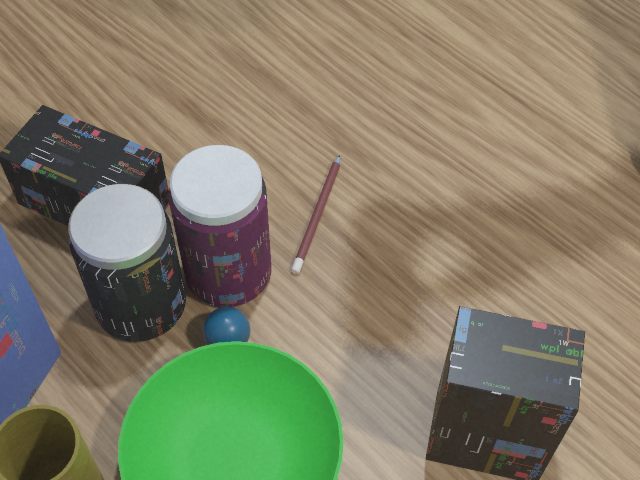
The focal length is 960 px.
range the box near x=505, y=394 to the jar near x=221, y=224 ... 26.6 cm.
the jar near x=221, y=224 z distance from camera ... 78.3 cm.
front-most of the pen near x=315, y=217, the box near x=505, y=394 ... The box.
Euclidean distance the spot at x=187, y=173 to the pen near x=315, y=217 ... 18.3 cm.
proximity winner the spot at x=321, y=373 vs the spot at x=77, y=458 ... The spot at x=77, y=458.
